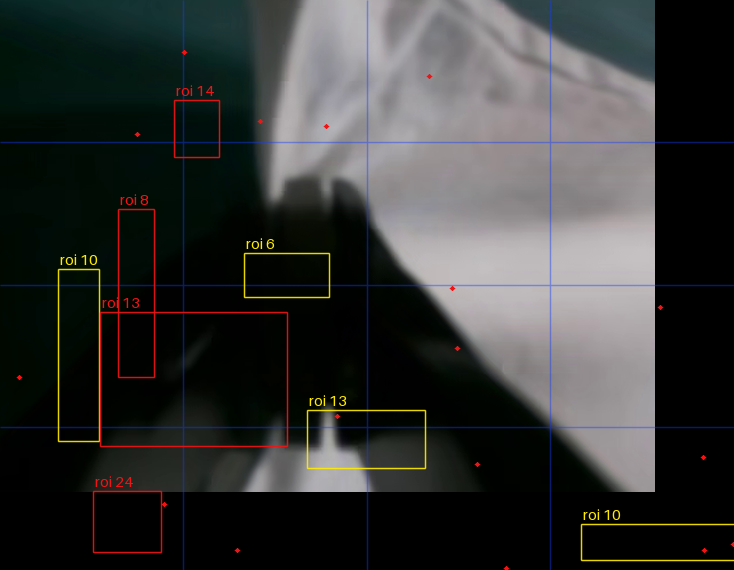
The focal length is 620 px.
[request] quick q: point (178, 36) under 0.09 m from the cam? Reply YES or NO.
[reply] NO
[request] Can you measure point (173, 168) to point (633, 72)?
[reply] roughly 0.167 m
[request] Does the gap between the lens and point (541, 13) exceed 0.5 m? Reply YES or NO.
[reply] NO
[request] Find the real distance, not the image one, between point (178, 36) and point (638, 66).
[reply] Estimated: 0.163 m.
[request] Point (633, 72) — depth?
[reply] I'd say 0.222 m.
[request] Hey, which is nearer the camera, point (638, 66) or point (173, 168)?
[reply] Point (173, 168) is the nearer one.
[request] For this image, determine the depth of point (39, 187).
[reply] Roughly 0.128 m from the viewpoint.
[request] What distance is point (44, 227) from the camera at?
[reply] Point (44, 227) sits about 0.129 m away.
